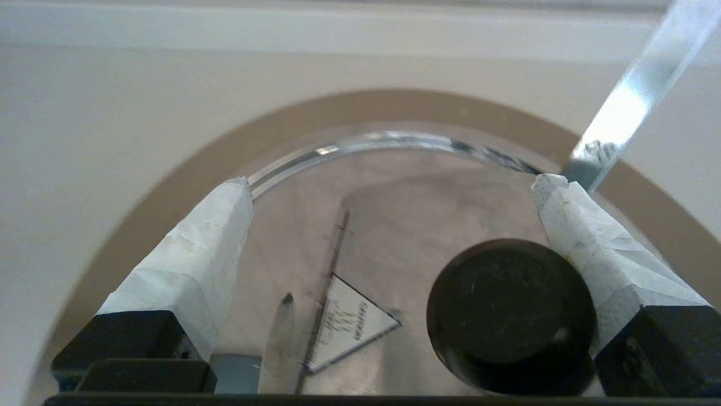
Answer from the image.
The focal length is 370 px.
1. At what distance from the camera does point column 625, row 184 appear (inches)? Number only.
7.9
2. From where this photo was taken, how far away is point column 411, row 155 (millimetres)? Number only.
206
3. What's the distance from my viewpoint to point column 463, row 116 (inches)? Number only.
8.8
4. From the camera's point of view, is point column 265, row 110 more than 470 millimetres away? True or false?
False.
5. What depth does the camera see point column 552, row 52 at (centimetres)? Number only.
25.2
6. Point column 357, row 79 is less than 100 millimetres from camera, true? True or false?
False.
